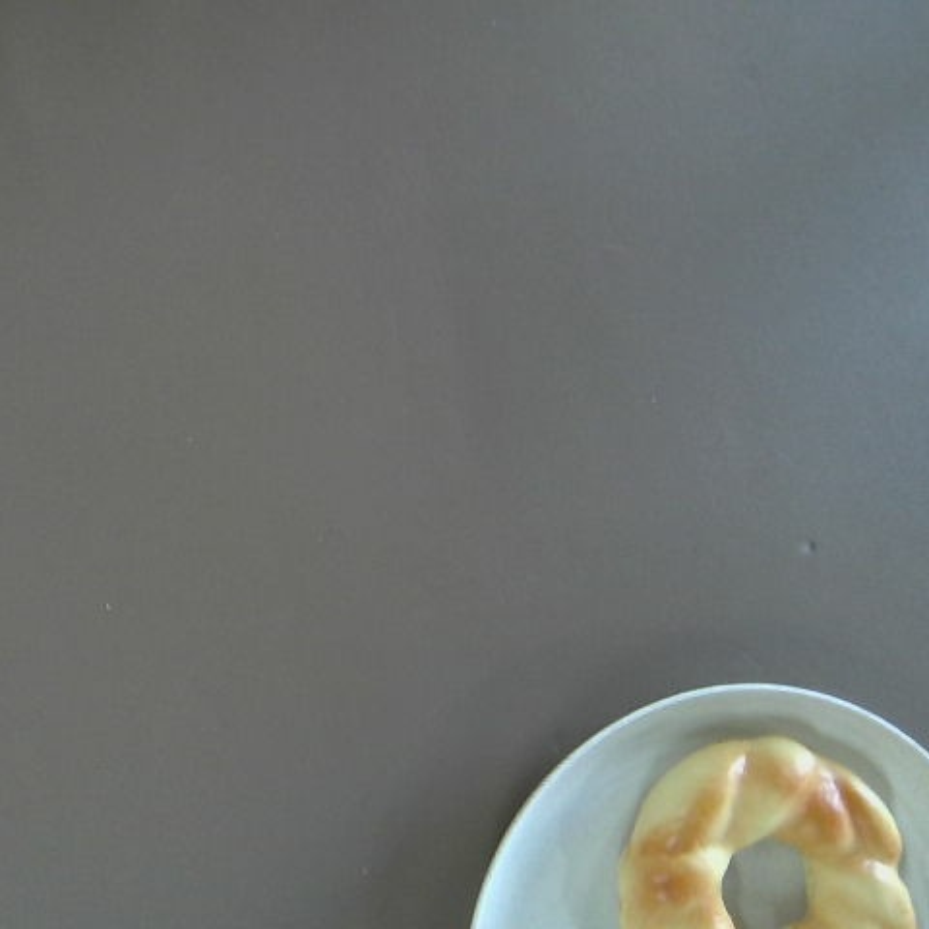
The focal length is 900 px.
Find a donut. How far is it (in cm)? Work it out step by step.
Position in the image: (732, 794)
Opposite edges: (631, 832), (899, 832)
Apparent size = 899 - 631 = 268 px
Real size ≈ 9.3 cm
Depth = focal length * real size / apparent size = 900 * 9.3 / 268 = 31.2 cm
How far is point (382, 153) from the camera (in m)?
0.34
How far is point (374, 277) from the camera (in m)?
0.34
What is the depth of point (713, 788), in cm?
30.6
